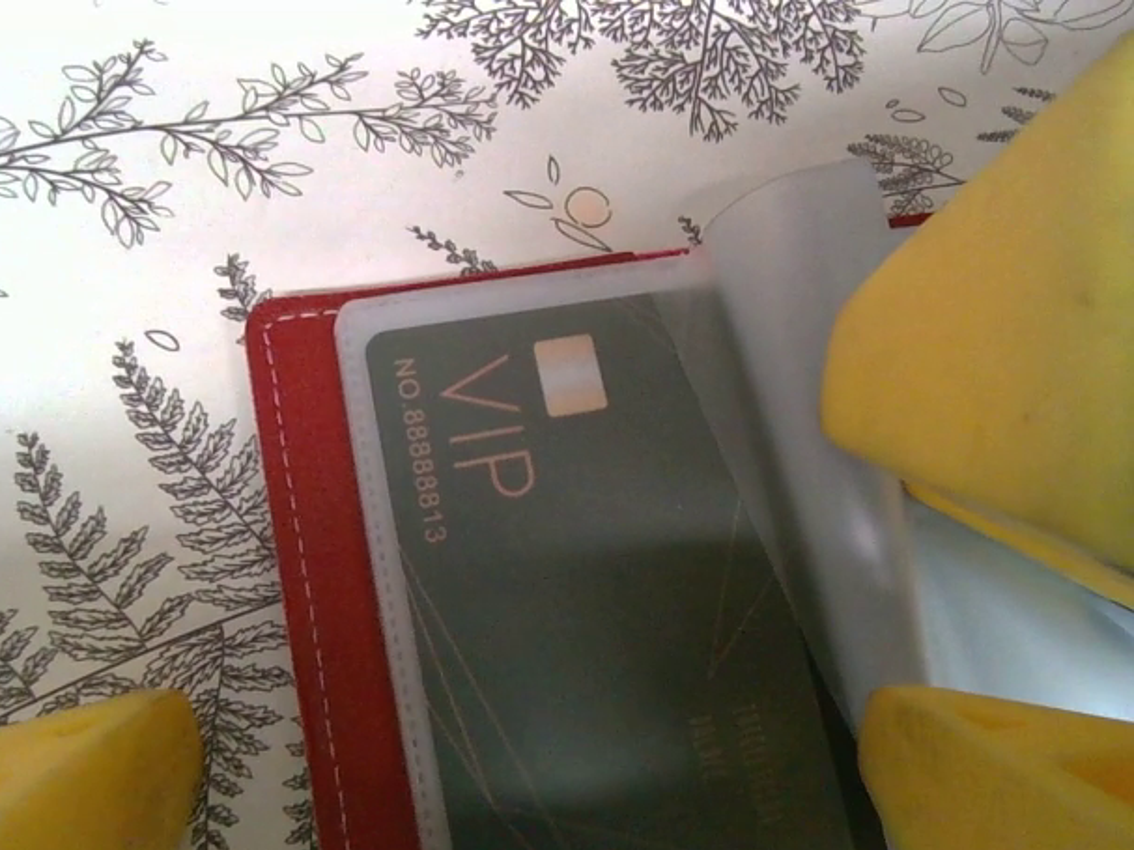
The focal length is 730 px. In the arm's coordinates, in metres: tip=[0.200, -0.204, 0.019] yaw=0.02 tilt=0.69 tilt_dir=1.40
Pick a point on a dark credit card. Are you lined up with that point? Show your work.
Dark credit card: pixel (574, 617)
Going straight down, the gripper lands at: (556, 715)
Error right in the picture ≈ 0.002 m
Error up in the picture ≈ 0.012 m
Picture right, in the arm's axes = (cos(yaw), sin(yaw)) = (cos(0.02), sin(0.02)) = (1.000, 0.020)
Picture up, in the arm's axes = (-sin(yaw), cos(yaw)) = (-0.020, 1.000)
Move = error right × picture right + error up × picture up = 0.002 × (1.000, 0.020) + 0.012 × (-0.020, 1.000) = (0.002, 0.012) m
New position = tip + move = (0.200, -0.204) + (0.002, 0.012) = (0.202, -0.192) m
Length of the move = √(0.002² + 0.012²) = 0.012 m
Lined up (within 0.02 m)? 0.012 < 0.02, so yes
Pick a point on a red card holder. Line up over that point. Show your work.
Red card holder: pixel (303, 617)
Going straight down, the gripper lands at: (556, 715)
Error right in the picture ≈ -0.033 m
Error up in the picture ≈ 0.013 m
Picture right, in the arm's axes = (cos(yaw), sin(yaw)) = (cos(0.02), sin(0.02)) = (1.000, 0.020)
Picture up, in the arm's axes = (-sin(yaw), cos(yaw)) = (-0.020, 1.000)
Move = error right × picture right + error up × picture up = -0.033 × (1.000, 0.020) + 0.013 × (-0.020, 1.000) = (-0.033, 0.012) m
New position = tip + move = (0.200, -0.204) + (-0.033, 0.012) = (0.167, -0.192) m
Length of the move = √((-0.033)² + 0.012²) = 0.035 m
Lined up to begin with (within 0.02 m)? 0.035 ≥ 0.02, so no
